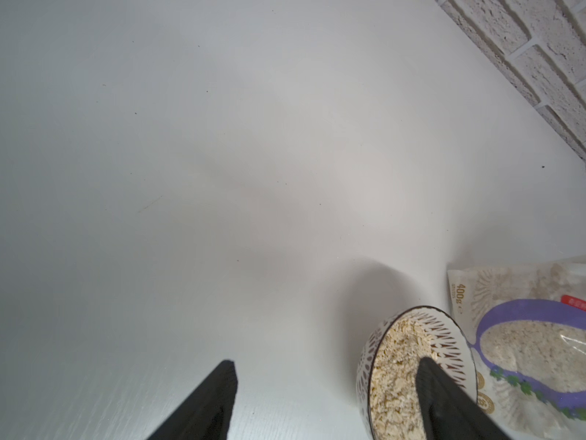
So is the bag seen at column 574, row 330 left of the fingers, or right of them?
right
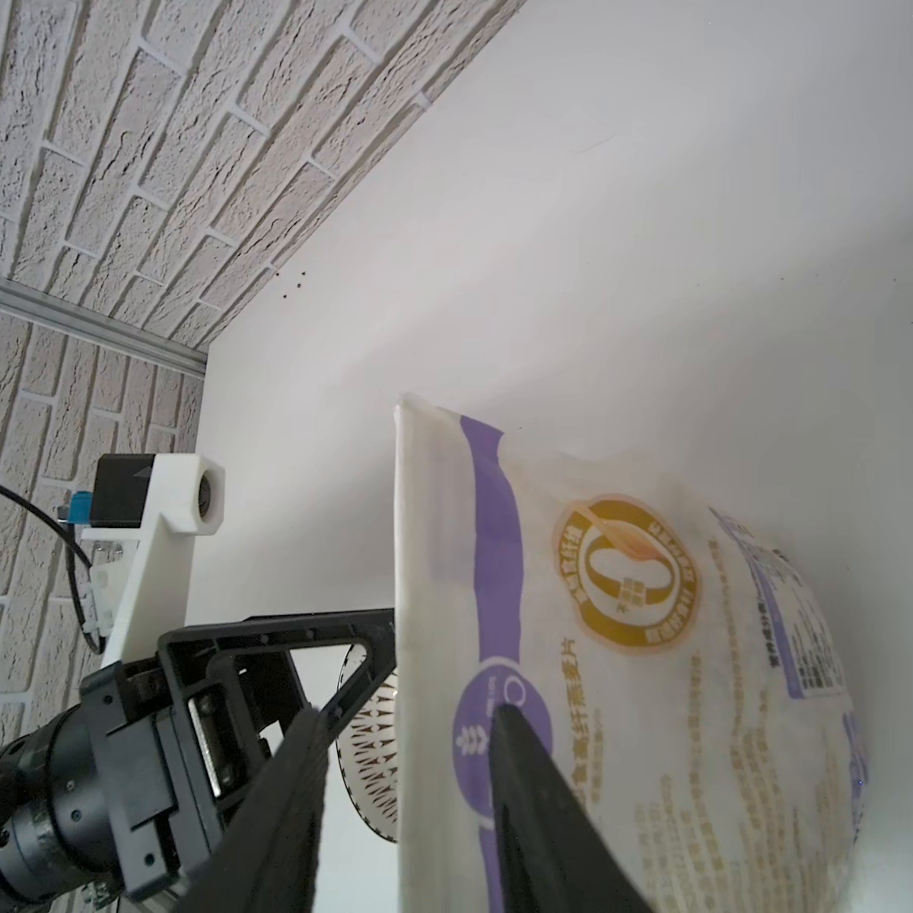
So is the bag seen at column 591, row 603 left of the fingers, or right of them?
right
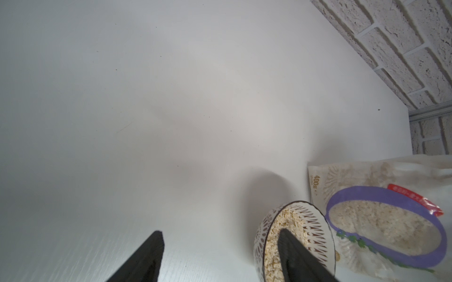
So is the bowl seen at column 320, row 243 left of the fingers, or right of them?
right
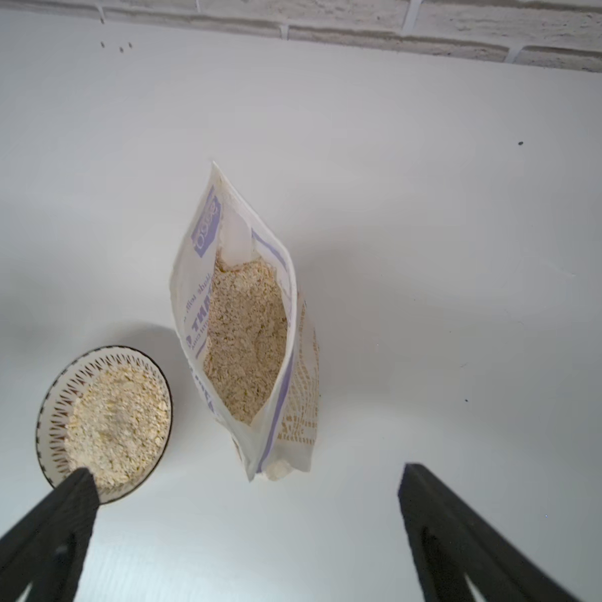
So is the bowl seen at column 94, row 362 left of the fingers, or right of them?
left
